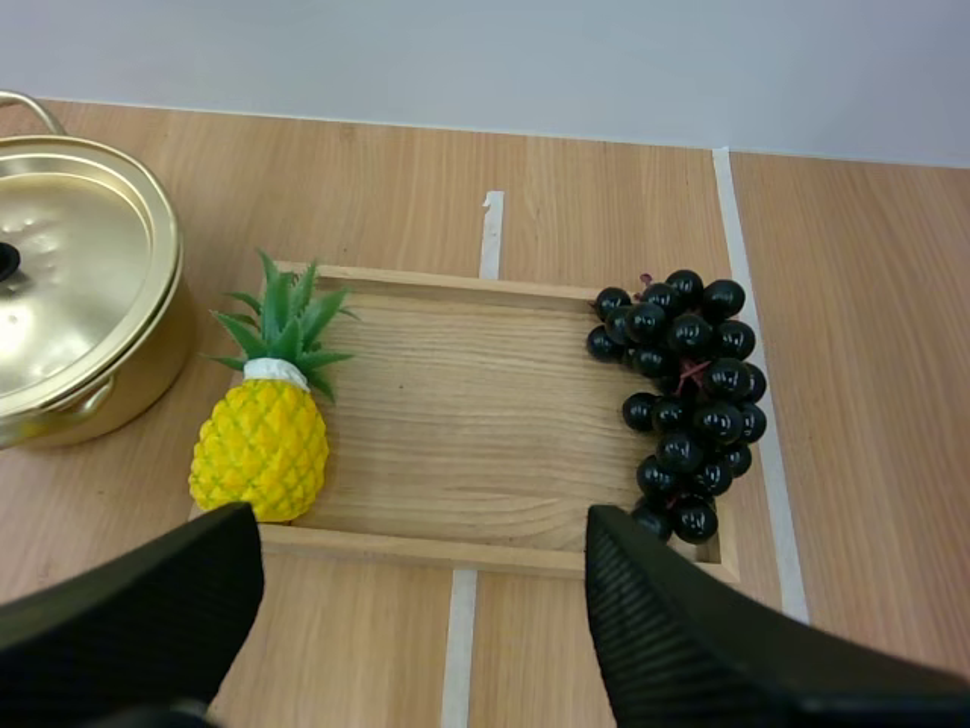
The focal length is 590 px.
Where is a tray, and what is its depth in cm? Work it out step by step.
Pixel: (476, 431)
Edges: (450, 565), (475, 280)
Apparent size = √((475 − 450)² + (565 − 280)²) = 286 px
Real size ≈ 15.9 cm
Distance from the camera = focal length × real size ÷ apparent size = 590 × 15.9 ÷ 286 = 32.8 cm
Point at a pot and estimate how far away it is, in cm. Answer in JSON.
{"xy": [96, 302], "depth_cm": 27.6}
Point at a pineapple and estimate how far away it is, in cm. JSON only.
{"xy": [261, 448], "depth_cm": 25.2}
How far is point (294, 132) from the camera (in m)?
0.430
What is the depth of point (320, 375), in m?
0.307
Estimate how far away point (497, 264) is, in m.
0.380
